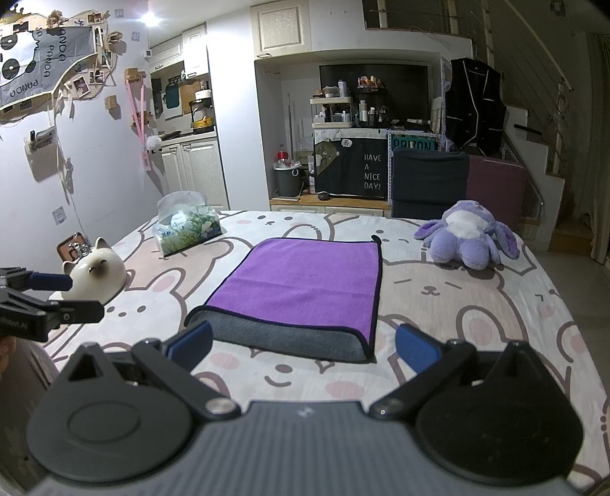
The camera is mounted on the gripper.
From the camera, point 517,161 is more distant than point 389,243 by 1008 millimeters.
The estimated depth of point 345,280 from the camera is 533 millimeters.
The depth of point 344,119 exceeds that of point 207,468 by 2057 millimeters.
In this photo, of point 151,227 and point 147,420, the one closer to the camera is point 147,420.
Measured point to point, point 147,420 and point 517,161 are 2462 millimeters apart.
